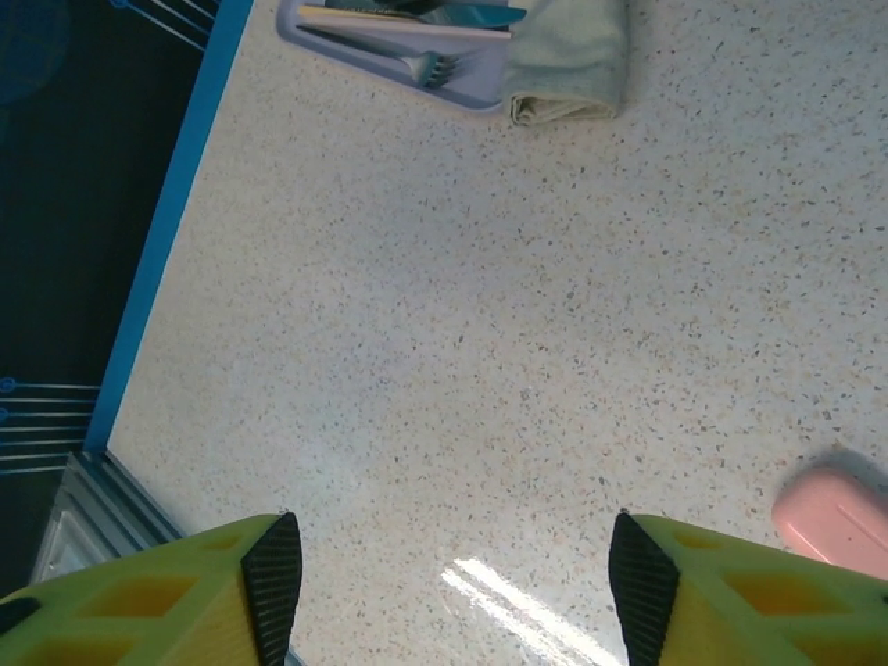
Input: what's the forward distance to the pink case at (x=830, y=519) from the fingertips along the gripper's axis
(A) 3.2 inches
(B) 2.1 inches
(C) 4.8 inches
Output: C
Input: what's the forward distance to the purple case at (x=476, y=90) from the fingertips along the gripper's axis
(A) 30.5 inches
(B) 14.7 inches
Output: B
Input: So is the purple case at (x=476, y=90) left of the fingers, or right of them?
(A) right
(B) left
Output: A
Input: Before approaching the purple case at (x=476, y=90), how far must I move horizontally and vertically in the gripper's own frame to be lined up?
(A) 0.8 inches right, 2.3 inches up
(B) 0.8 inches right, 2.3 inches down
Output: A
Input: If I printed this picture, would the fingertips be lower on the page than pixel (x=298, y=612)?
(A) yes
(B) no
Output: B
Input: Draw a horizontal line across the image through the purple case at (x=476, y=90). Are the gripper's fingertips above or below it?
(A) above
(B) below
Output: B
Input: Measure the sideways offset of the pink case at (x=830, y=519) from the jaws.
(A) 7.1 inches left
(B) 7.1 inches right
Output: B
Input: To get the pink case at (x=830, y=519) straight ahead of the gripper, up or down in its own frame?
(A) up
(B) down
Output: B
